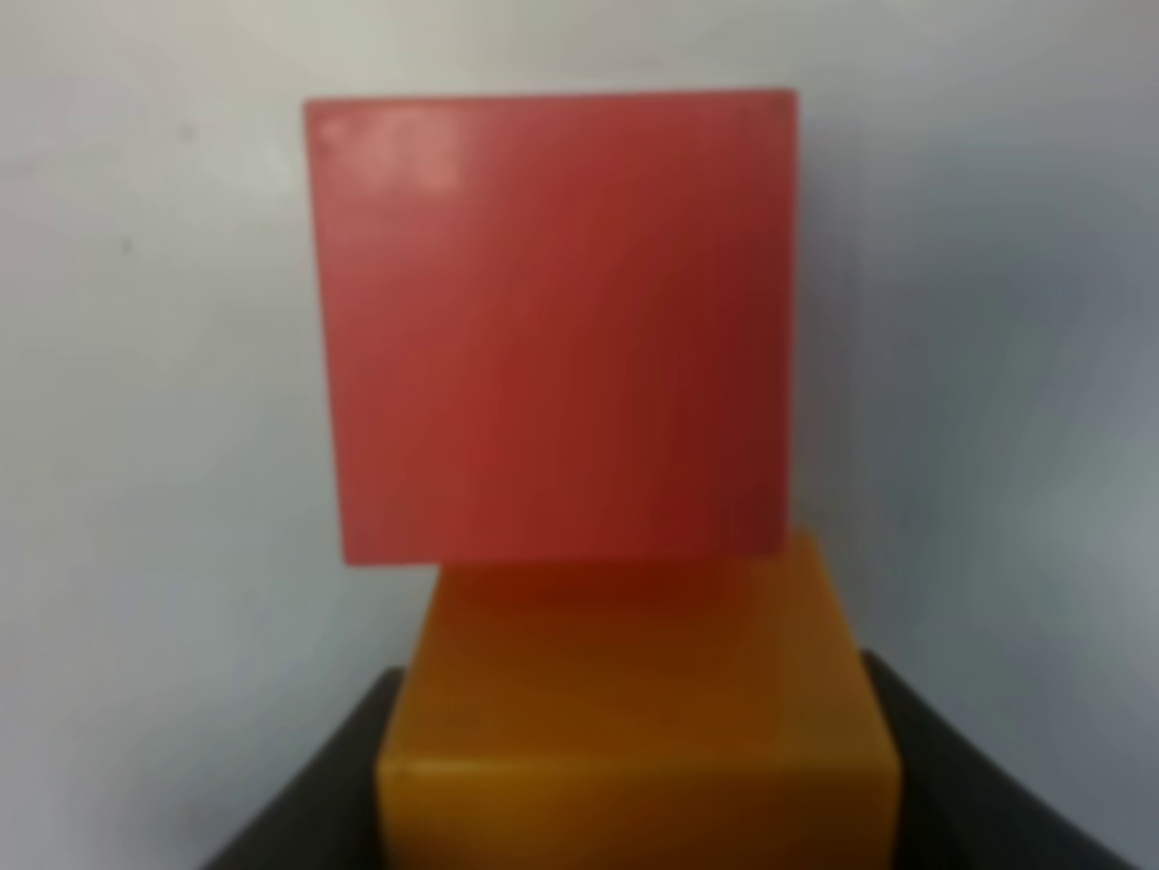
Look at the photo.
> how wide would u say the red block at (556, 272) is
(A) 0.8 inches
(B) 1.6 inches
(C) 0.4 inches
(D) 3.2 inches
(B) 1.6 inches
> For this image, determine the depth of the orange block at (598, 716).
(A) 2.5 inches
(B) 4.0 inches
(B) 4.0 inches
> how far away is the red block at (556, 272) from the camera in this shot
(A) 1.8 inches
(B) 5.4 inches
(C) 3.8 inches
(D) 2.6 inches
(C) 3.8 inches
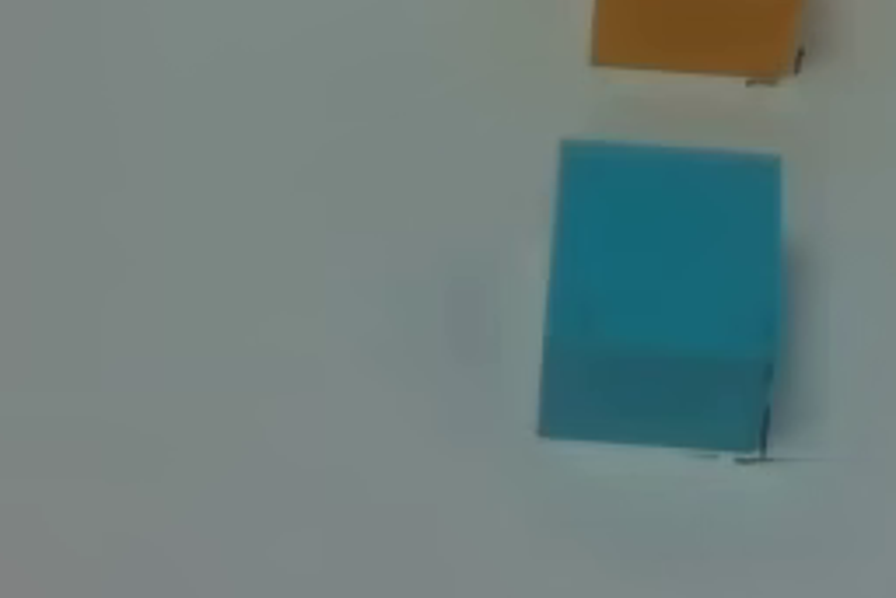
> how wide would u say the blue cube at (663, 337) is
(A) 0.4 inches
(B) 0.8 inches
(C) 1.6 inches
(C) 1.6 inches
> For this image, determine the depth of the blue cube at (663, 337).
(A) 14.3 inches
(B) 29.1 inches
(A) 14.3 inches
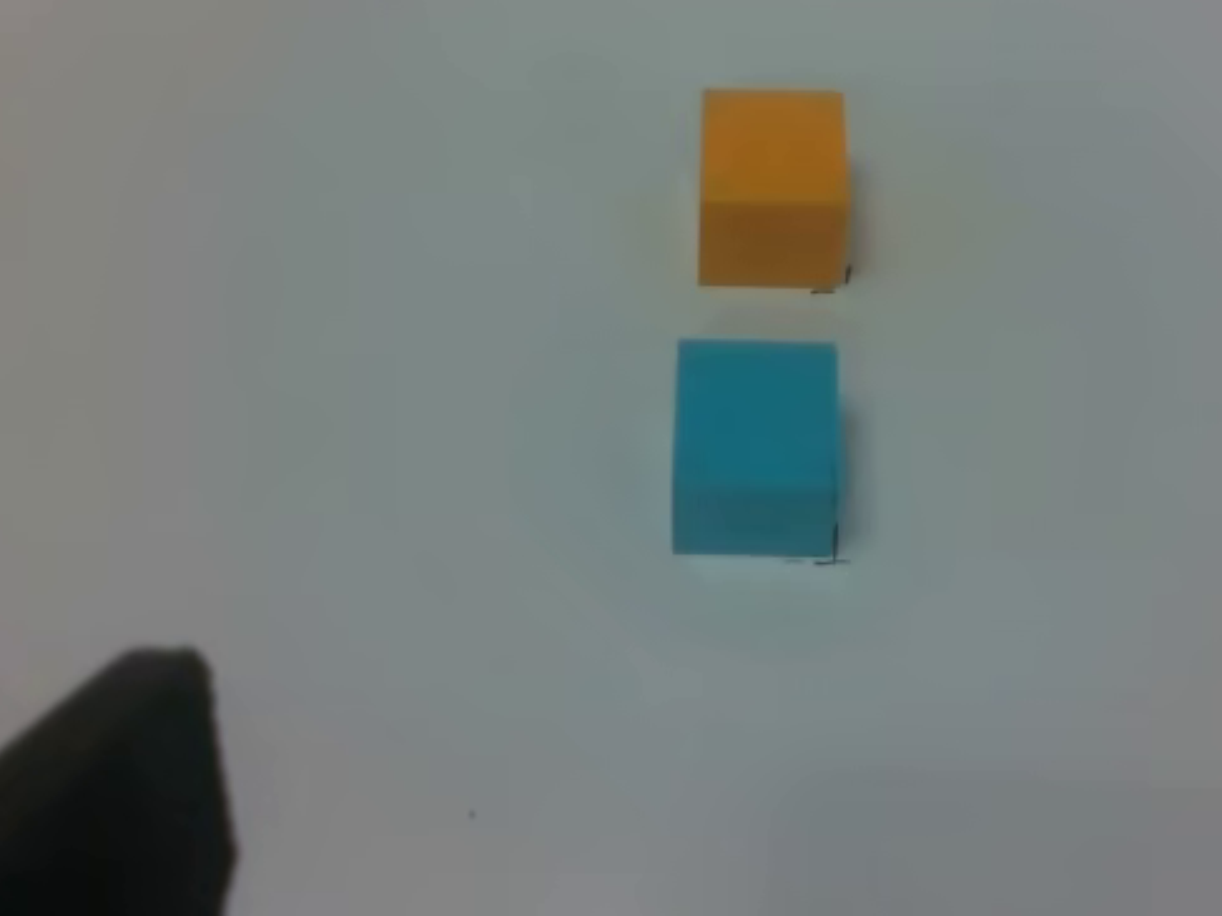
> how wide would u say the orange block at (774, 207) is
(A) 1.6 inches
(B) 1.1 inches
(A) 1.6 inches
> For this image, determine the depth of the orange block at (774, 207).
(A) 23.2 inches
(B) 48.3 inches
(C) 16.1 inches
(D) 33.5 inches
(C) 16.1 inches
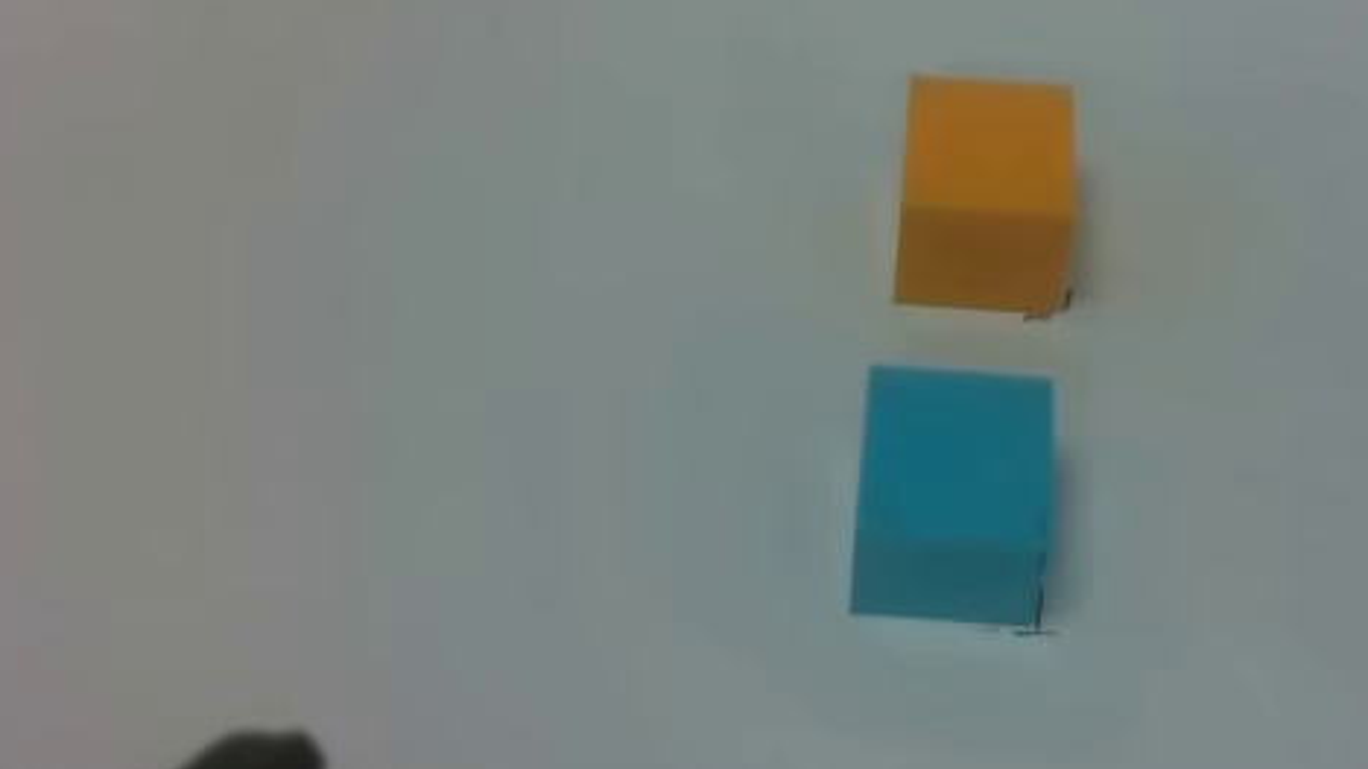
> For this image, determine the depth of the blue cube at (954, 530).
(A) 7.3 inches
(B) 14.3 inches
(B) 14.3 inches
